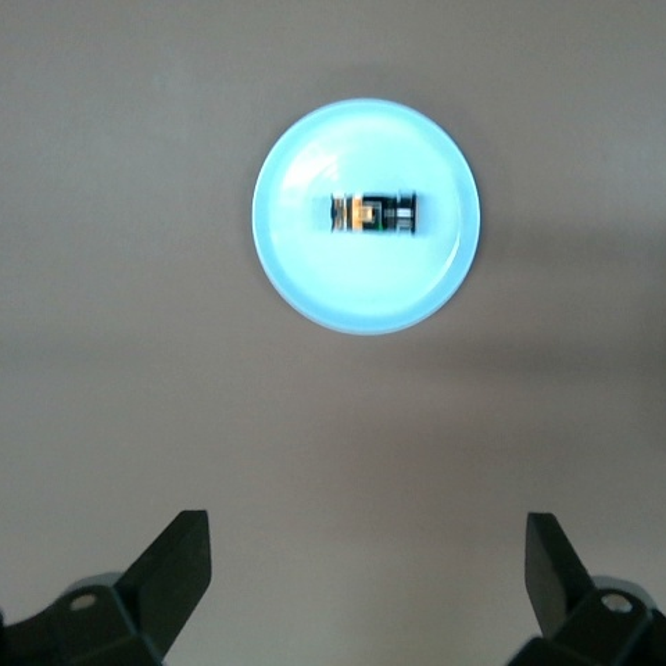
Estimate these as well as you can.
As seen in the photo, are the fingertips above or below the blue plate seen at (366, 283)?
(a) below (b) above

a

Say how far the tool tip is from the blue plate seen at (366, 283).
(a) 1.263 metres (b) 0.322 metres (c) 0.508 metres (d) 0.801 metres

b

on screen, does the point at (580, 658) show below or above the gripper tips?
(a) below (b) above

a

